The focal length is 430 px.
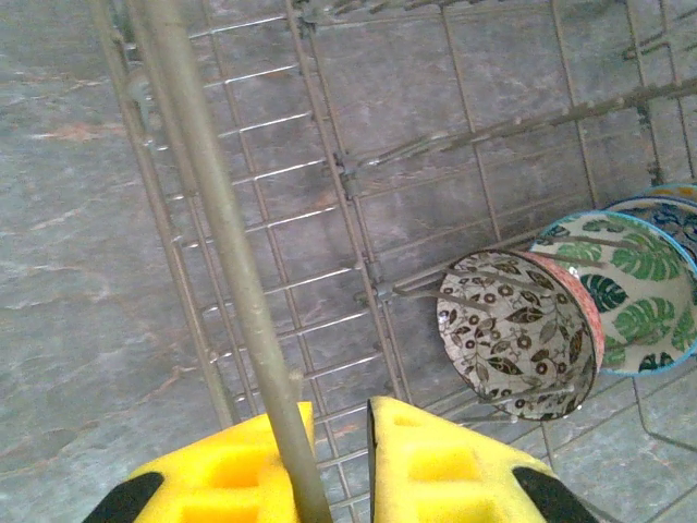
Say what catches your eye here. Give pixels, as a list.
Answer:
- rim wire [218,218]

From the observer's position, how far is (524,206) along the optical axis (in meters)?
0.383

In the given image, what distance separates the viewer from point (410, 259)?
34.1 cm

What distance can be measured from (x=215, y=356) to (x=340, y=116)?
0.197m

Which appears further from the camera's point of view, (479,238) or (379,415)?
(479,238)

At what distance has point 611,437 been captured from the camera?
1.356 ft

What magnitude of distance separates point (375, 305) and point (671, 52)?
438 millimetres

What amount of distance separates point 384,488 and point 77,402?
0.870 ft

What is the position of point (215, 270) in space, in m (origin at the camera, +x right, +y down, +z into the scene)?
(-0.086, 0.005, 0.288)

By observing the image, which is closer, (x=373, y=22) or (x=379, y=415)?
(x=379, y=415)

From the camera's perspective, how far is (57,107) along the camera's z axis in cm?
26.0

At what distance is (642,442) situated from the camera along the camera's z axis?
0.428 meters

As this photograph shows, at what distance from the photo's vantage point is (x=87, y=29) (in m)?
0.266

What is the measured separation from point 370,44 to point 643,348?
0.310m

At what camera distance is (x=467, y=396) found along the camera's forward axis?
0.357m

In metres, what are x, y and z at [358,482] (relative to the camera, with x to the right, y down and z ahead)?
(0.012, 0.166, 0.321)

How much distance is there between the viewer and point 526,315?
0.322 metres

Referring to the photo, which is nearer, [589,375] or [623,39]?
[589,375]
